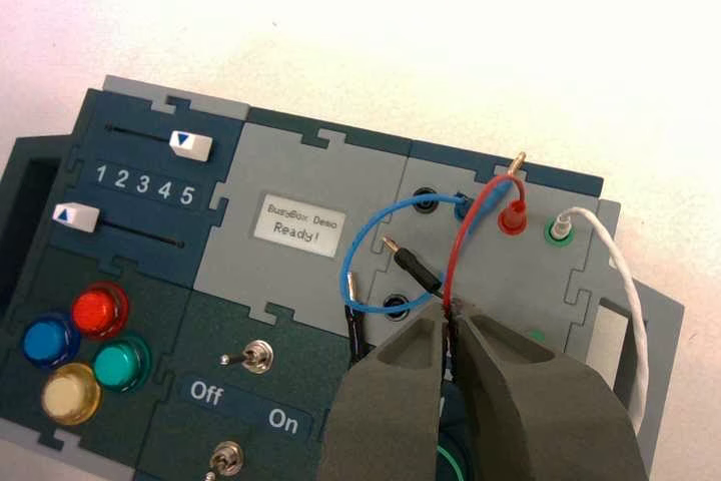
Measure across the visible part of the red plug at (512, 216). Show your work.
Actual span ≈ 1.7 cm
Edge pixels: (512, 201), (512, 234)
Span in pixels = 234 - 201 = 33 px
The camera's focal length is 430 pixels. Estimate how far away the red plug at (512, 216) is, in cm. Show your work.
Distance from the camera = focal length * actual span / span in pixels = 430 * 1.7 / 33 = 22.2 cm
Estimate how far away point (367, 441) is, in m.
0.069
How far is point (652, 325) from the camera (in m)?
0.194
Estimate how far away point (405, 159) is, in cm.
22.6
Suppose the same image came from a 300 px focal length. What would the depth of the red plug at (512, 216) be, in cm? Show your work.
Distance from the camera = focal length * actual span / span in pixels = 300 * 1.7 / 33 = 15.5 cm
